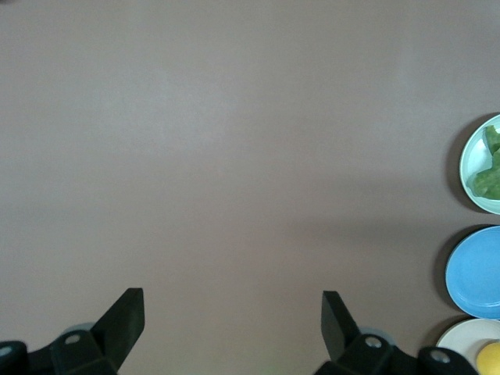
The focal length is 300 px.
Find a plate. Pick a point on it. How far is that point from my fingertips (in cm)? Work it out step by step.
Where the fingertips would meet: pixel (233, 305), depth ≈ 16.4 cm
Plate: pixel (473, 267), depth ≈ 61.4 cm
Ahead = object depth - fingertip depth = 61.4 - 16.4 = 45.0 cm
Right of the fingertips ≈ 46.2 cm
Down from the fingertips ≈ 9.5 cm
Total distance = √(ahead² + right² + down²) = √(45.0² + 46.2² + 9.5²) = 65.2 cm
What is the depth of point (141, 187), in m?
0.624
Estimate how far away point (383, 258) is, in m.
0.625
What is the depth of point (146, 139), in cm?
60.8
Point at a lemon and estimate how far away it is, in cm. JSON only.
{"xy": [485, 362], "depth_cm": 63.6}
